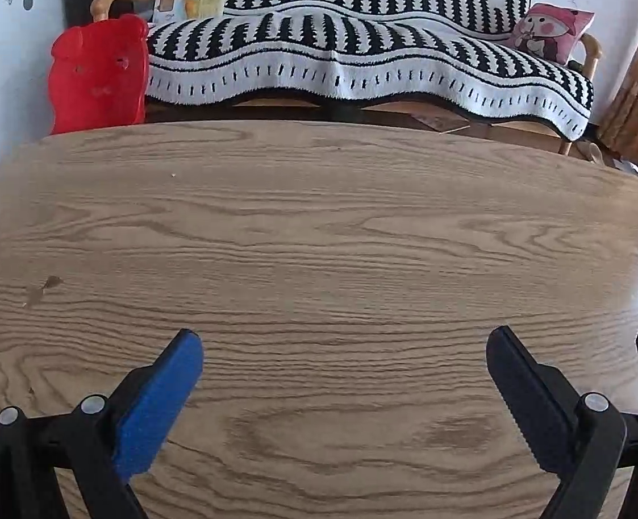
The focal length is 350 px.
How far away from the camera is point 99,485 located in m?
0.045

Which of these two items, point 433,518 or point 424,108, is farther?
point 424,108

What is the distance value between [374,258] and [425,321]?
0.214 ft

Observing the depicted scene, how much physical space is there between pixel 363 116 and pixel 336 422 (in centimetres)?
88.8

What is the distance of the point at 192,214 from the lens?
0.965 ft

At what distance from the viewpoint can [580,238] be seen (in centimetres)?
29.8

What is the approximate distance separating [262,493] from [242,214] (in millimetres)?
220

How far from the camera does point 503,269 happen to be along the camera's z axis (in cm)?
26.4

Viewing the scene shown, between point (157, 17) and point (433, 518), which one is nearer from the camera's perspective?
point (433, 518)

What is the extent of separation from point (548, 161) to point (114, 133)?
61.5 centimetres

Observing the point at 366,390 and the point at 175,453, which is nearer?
the point at 175,453

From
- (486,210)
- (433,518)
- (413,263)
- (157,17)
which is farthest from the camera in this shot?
(157,17)

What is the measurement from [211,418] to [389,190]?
25.5 cm

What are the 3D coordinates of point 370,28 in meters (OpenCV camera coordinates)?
(0.137, -0.651, 0.826)

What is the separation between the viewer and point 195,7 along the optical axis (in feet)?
3.317

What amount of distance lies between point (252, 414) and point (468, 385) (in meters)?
0.131

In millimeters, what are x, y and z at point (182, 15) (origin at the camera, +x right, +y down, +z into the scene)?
(-538, -909, 1016)

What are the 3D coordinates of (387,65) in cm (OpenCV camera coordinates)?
(17.3, -50.2, 79.7)

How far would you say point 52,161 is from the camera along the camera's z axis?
0.356 meters

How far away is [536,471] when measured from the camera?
0.151 meters

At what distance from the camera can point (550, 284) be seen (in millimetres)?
254

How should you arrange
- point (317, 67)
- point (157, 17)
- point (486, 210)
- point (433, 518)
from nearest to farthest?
point (433, 518) → point (486, 210) → point (317, 67) → point (157, 17)

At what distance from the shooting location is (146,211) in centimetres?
29.4
